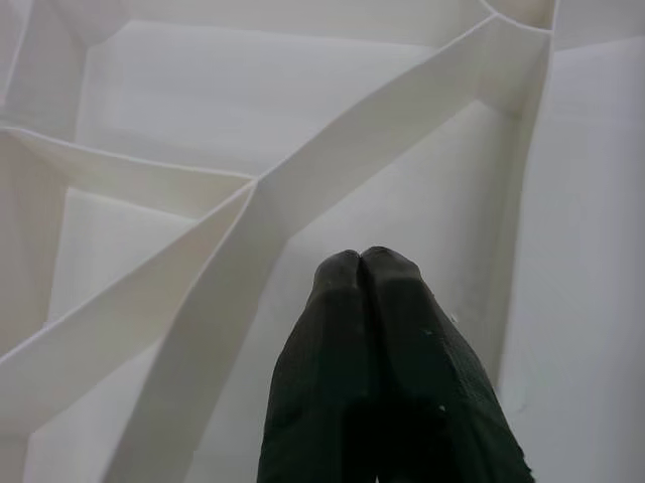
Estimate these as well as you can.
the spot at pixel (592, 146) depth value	128 millimeters.
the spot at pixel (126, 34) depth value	188 millimeters.
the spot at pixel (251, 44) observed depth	180 millimeters.
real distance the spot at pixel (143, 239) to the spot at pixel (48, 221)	43 millimeters.
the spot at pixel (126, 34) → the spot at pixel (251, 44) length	60 millimeters.
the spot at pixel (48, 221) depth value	162 millimeters.
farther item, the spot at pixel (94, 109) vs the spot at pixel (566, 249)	The spot at pixel (94, 109).
